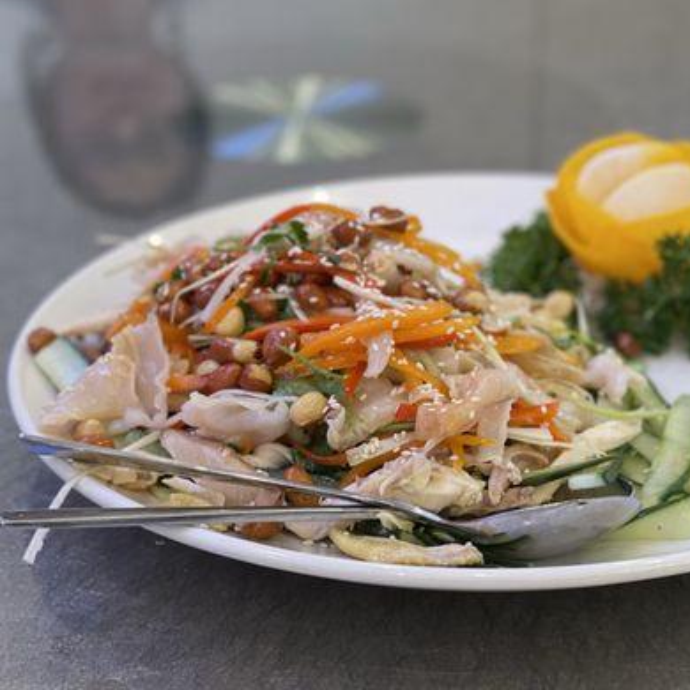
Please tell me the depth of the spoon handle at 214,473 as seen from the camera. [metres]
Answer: Around 0.498 m.
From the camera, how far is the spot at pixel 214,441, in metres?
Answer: Around 0.523 m.
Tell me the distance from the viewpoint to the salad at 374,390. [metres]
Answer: Around 0.529 m.
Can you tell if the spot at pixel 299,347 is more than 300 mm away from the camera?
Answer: Yes.
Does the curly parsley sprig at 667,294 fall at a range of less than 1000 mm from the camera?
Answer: Yes.
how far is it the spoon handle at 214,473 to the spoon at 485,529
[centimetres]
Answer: Around 7.6 cm.
